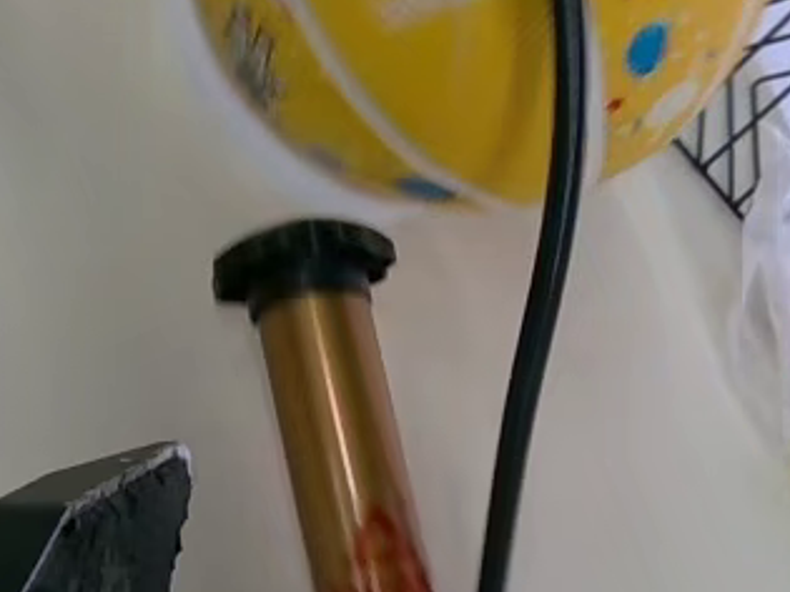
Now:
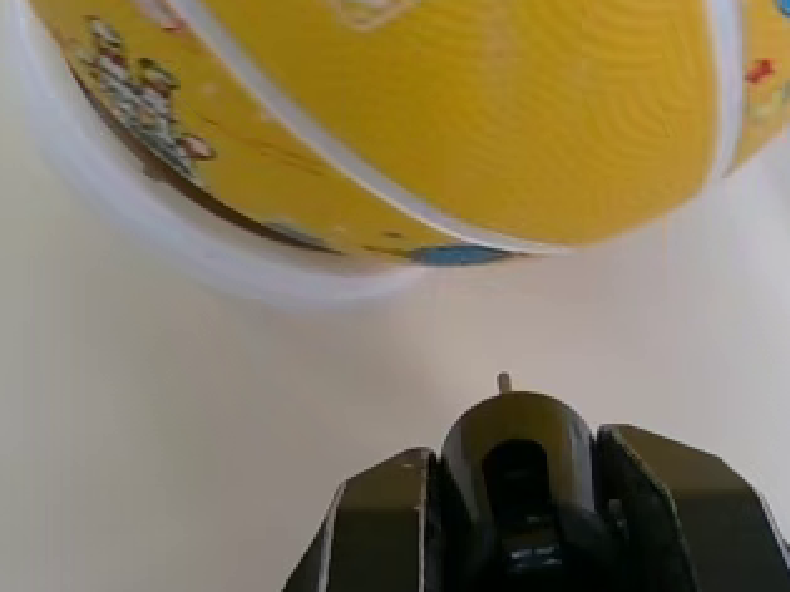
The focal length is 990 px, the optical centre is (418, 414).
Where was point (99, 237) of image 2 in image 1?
[214, 148]
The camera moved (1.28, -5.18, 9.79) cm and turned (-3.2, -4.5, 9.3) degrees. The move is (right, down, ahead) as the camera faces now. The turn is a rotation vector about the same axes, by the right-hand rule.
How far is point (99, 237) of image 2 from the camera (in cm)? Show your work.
Same point in image 1: (214, 148)
Lens distortion: small
With the camera's turn undone = (214, 148) rotated by (3.2, 4.5, -9.3) degrees = (246, 123)
Shift in x = 246 - 99 = 147 px
Pixels from centre = 246 - 418 = -172 px
Depth = (focal length * move right - pixels from centre * move ahead) / shift = (990 * 1.28 - (-172) * 9.79) / 147 = (1267.2 - (-1683.88)) / 147 = 2951.08 / 147 = 20.1 cm
